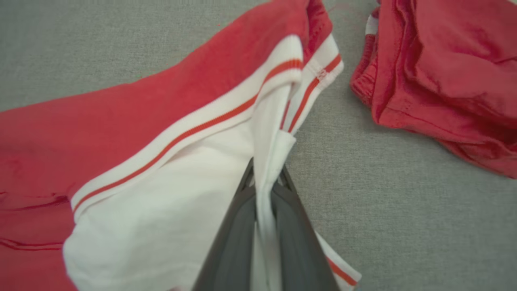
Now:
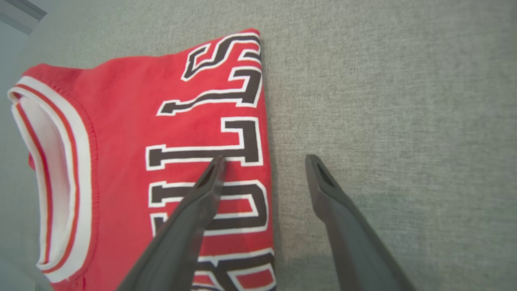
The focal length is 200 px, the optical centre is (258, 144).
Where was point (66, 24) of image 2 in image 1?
out of view
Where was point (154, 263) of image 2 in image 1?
on the gripper
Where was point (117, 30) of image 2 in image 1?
out of view
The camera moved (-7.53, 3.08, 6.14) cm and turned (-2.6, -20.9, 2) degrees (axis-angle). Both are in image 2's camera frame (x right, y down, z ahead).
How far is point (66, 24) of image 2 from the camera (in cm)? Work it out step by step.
Match in image 1: out of view, so can't triangulate
Depth: about 28.8 cm
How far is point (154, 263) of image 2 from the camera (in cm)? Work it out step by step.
Match in image 1: it moves with the camera, so can't triangulate
Depth: about 5.6 cm
